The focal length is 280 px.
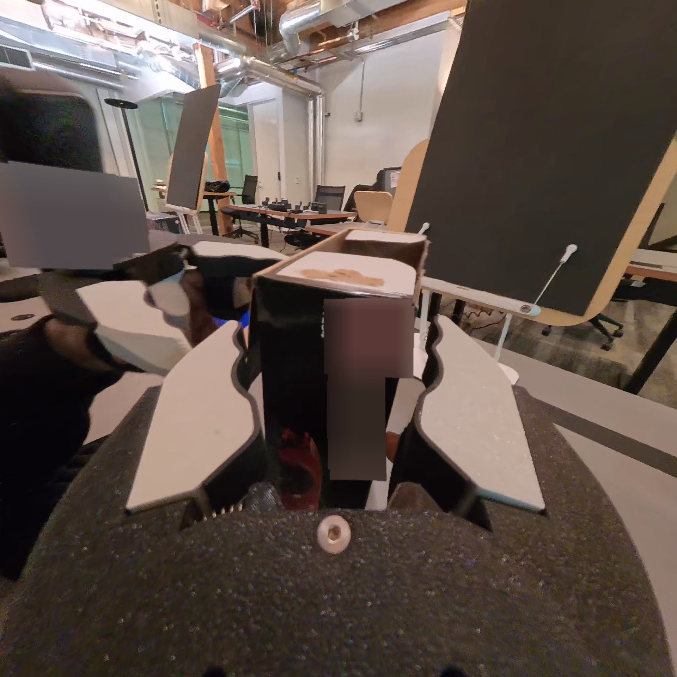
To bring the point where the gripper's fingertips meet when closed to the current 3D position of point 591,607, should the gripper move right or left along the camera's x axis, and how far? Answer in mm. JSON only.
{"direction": "right", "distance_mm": 41}

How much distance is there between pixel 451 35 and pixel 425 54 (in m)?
0.389

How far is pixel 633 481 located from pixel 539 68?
533mm

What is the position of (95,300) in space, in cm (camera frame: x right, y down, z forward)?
(-12.0, -1.8, 14.0)

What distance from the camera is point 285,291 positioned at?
0.117m

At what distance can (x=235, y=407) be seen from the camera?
0.079 meters

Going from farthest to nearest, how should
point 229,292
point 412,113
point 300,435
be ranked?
point 412,113
point 229,292
point 300,435

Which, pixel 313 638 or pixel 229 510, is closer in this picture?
pixel 313 638

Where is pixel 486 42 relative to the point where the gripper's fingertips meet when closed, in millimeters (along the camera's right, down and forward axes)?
(212, -414, 262)

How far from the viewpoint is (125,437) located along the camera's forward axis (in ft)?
0.234

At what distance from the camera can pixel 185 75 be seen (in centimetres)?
475.8

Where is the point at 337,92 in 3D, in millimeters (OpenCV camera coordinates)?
(-16, -4326, 4996)

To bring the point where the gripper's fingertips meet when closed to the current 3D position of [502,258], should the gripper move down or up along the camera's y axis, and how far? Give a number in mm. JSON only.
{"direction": "up", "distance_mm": 105}

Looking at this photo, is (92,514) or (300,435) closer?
(92,514)

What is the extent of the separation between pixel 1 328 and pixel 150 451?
2.561ft

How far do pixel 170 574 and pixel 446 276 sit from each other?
0.483 m

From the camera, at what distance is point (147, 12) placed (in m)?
3.333

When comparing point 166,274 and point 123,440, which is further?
point 166,274

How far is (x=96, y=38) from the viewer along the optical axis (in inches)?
170.04

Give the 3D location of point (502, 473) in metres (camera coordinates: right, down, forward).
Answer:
(0.036, 0.030, 0.063)

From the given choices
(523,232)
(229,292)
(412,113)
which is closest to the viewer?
(229,292)

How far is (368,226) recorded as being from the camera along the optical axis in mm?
2118

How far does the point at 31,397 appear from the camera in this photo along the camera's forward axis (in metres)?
0.220

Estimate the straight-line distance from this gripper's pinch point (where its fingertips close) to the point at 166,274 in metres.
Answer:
0.130

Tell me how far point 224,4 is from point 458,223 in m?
5.622

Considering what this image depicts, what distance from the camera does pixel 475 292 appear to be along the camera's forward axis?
0.427 m

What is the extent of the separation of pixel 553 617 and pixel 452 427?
37 mm
